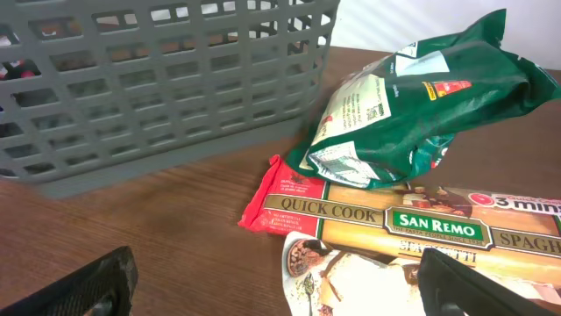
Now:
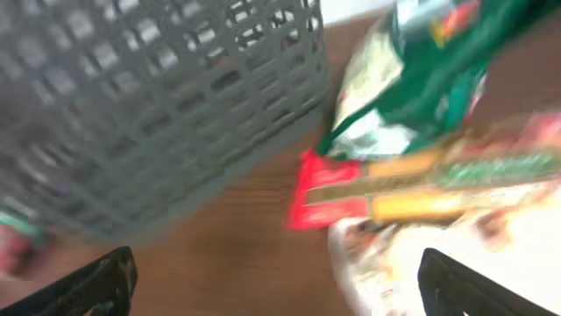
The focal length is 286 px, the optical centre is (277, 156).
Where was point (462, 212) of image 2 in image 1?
[395, 257]
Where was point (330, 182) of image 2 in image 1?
[292, 193]
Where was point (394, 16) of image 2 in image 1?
[392, 66]
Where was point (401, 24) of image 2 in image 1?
[398, 75]
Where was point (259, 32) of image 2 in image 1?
[274, 29]
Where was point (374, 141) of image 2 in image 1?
[342, 170]
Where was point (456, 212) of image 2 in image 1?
[390, 255]
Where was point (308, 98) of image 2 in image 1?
[292, 107]
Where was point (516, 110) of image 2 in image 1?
[459, 183]
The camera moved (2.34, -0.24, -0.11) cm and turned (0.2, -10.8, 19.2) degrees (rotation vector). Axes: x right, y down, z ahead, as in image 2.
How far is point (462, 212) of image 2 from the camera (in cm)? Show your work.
Match in image 1: (395, 257)
Lens distortion: small
Corrected for the turn = (395, 257) rotated by (-0.2, 10.8, -19.2) degrees = (495, 211)
Shift in x = 495 − 462 = 33 px
Pixels from centre = 495 − 277 = 218 px
Depth = (focal length × move right − pixels from centre × move ahead) / shift = (286 × 2.34 − 218 × (-0.11)) / 33 = (669.24 − (-23.98)) / 33 = 693.22 / 33 = 21.0 cm
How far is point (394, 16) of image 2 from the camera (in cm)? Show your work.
Match in image 1: (392, 66)
Lens distortion: small
Corrected for the turn = (392, 66) rotated by (-0.2, 10.8, -19.2) degrees = (418, 14)
Shift in x = 418 − 394 = 24 px
Pixels from centre = 418 − 277 = 141 px
Depth = (focal length × move right − pixels from centre × move ahead) / shift = (286 × 2.34 − 141 × (-0.11)) / 24 = (669.24 − (-15.51)) / 24 = 684.75 / 24 = 28.5 cm
